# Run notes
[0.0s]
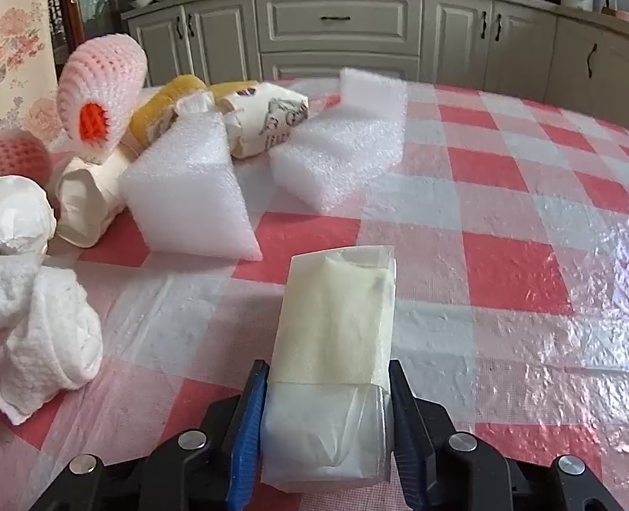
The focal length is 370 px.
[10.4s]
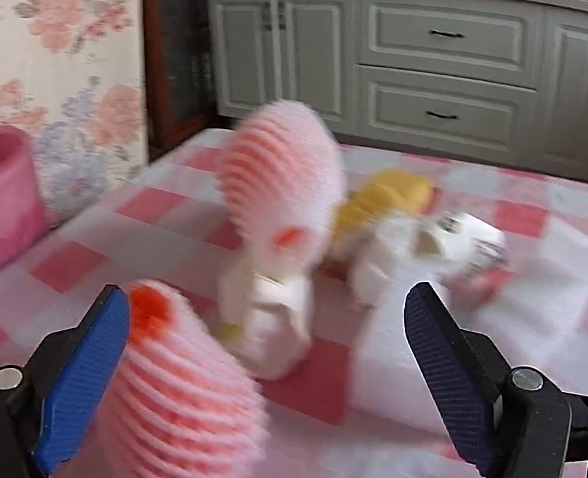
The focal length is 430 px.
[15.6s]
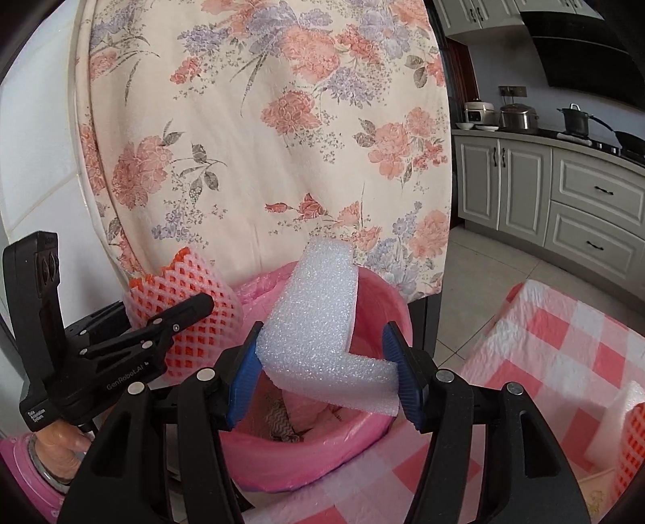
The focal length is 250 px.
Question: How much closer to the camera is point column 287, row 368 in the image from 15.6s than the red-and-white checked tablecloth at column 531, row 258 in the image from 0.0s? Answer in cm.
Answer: 8.2 centimeters

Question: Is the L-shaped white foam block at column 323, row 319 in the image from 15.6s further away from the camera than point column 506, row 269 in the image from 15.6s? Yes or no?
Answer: no

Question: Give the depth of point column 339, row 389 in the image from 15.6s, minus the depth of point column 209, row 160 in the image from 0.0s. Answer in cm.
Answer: -8.1 centimeters

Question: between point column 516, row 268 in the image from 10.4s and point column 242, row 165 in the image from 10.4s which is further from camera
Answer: point column 516, row 268 in the image from 10.4s

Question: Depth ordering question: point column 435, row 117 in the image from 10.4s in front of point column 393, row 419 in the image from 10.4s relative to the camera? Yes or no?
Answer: no

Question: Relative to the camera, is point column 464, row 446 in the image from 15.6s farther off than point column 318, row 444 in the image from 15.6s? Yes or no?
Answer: no

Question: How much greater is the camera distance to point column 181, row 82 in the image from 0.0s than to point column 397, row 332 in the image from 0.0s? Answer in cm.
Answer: about 10.5 centimeters

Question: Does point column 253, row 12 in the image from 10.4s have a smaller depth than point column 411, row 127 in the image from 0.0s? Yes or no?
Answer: no

